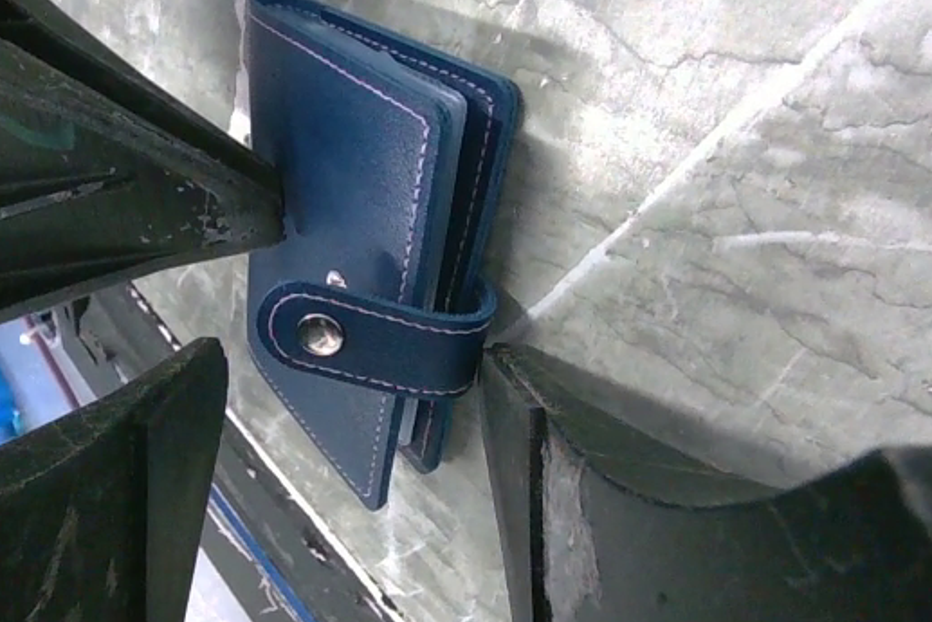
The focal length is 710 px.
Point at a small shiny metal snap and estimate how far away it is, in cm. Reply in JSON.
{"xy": [319, 334], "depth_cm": 13.5}
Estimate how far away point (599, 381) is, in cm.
13.7
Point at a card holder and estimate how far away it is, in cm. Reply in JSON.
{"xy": [384, 134], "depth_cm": 13.0}
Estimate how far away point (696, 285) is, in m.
0.115
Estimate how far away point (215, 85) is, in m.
0.216
